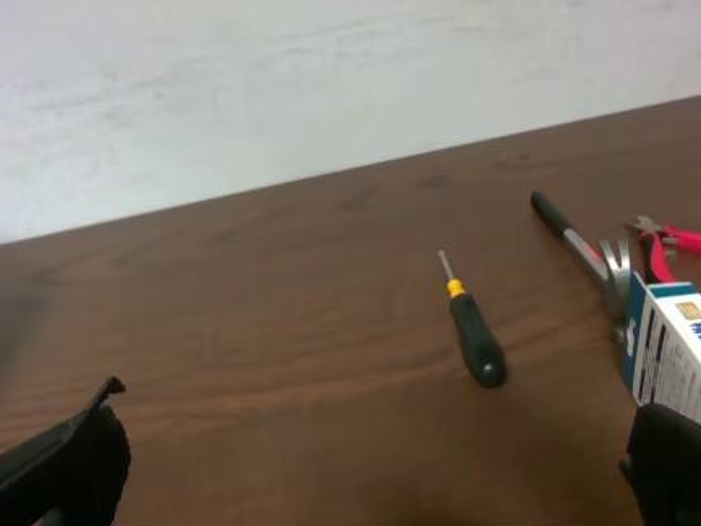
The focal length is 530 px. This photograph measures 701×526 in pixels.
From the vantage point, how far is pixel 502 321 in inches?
13.93

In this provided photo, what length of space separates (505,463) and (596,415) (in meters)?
0.06

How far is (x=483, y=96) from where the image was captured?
58.1 cm

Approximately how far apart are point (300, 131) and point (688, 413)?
1.557 ft

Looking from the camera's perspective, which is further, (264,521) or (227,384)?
(227,384)

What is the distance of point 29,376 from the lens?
412 mm

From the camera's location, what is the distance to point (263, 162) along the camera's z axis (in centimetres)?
60.9

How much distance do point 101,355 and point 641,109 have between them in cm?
62.0

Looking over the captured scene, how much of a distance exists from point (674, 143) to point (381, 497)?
18.21 inches

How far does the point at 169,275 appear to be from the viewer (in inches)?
19.52

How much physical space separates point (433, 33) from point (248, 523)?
480mm

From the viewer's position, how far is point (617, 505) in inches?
9.33

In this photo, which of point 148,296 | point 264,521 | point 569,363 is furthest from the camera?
point 148,296

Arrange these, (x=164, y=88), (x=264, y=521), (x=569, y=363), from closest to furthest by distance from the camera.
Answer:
(x=264, y=521), (x=569, y=363), (x=164, y=88)

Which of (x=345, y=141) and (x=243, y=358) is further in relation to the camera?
(x=345, y=141)

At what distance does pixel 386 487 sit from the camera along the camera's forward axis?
270 mm

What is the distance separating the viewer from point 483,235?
1.464ft

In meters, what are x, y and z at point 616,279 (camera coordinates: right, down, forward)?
(0.155, 0.009, 0.299)

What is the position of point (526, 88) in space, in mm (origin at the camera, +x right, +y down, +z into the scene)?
(199, -196, 578)

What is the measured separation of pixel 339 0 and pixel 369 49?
0.06 metres

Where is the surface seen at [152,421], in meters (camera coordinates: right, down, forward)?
(-0.127, 0.102, 0.344)

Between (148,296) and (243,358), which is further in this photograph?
(148,296)

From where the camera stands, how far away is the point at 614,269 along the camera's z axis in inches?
11.78
